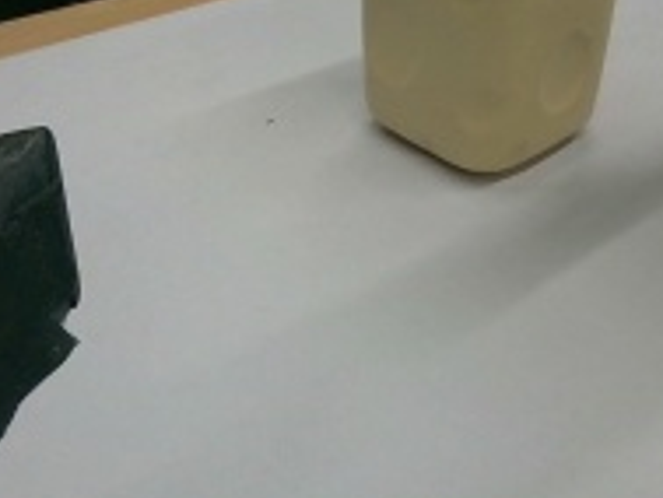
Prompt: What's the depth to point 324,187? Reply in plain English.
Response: It's about 298 mm away.

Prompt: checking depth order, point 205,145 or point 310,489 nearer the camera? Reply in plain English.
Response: Point 310,489 sits closer.

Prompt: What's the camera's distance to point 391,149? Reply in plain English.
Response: 320 mm, roughly.

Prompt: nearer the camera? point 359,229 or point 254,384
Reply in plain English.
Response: Looks like point 254,384.

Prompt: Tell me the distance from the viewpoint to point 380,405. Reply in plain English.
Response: Depth: 215 mm.

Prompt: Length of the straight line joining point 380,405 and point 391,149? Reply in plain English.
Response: Straight line: 136 mm.

